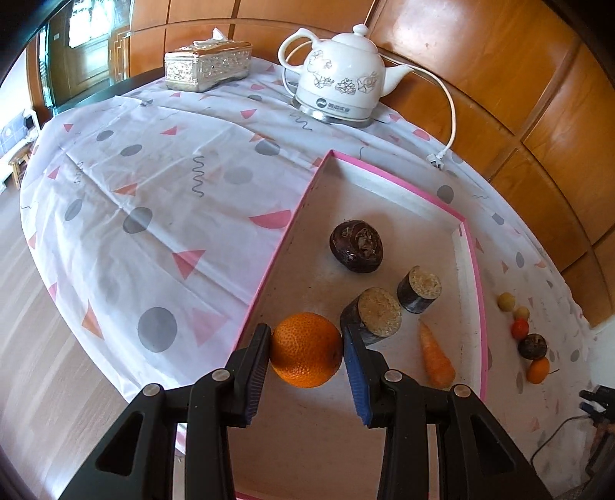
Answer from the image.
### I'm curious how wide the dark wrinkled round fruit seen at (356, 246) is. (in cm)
Looks like 4 cm.

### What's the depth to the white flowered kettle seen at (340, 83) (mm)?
Roughly 278 mm from the viewpoint.

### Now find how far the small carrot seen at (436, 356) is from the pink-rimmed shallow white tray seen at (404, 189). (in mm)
Approximately 180 mm.

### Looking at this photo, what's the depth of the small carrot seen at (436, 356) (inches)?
Roughly 6 in.

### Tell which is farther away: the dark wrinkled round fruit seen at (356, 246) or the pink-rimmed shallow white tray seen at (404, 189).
The pink-rimmed shallow white tray lies farther out.

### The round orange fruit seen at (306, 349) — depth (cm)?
It's about 10 cm away.

